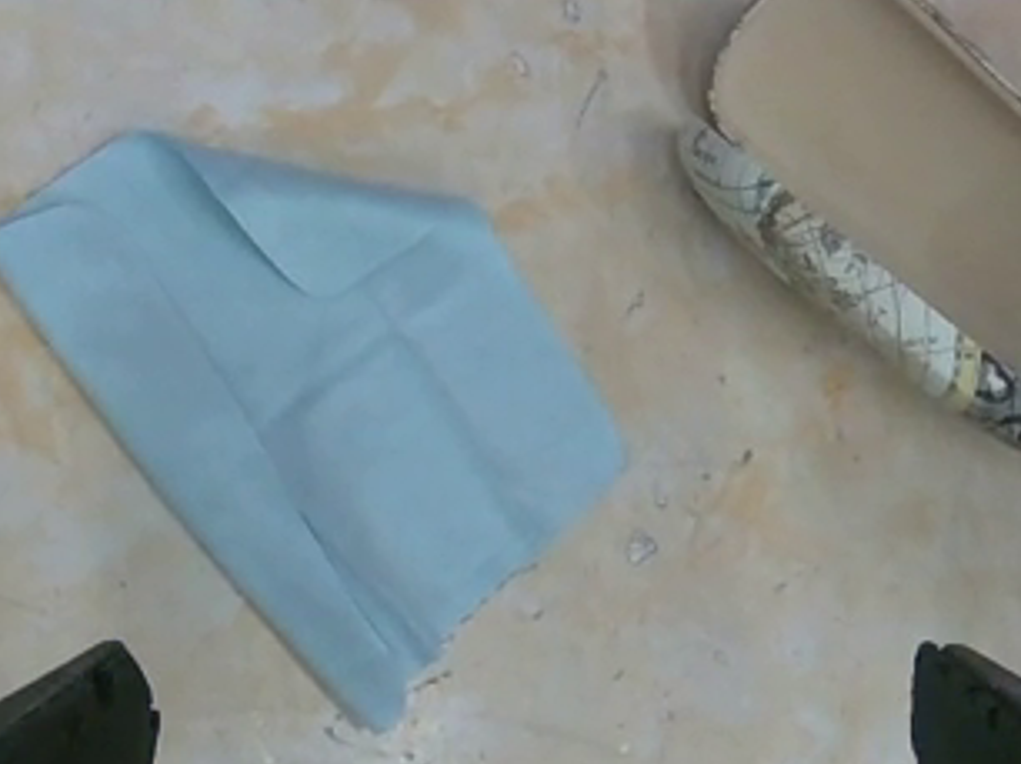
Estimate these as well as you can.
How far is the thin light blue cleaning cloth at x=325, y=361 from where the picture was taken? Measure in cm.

30.5 cm.

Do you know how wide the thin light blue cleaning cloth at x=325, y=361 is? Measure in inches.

5.2 in.

